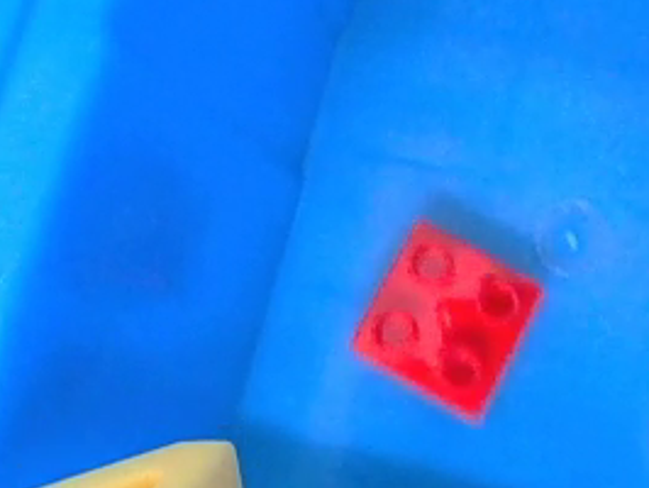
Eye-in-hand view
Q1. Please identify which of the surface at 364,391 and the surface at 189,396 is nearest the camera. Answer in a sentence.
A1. The surface at 189,396 is in front.

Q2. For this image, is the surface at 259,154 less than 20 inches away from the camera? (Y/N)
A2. Y.

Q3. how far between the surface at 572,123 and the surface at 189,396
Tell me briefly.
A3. roughly 4.0 inches

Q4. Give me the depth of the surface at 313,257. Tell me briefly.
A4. Maybe 8.7 inches.

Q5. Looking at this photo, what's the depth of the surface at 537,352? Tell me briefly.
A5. Roughly 8.3 inches.

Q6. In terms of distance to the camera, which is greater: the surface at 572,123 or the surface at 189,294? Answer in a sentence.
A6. My answer is the surface at 572,123.

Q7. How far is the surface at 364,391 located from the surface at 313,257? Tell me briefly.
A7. Just about 1.3 inches.

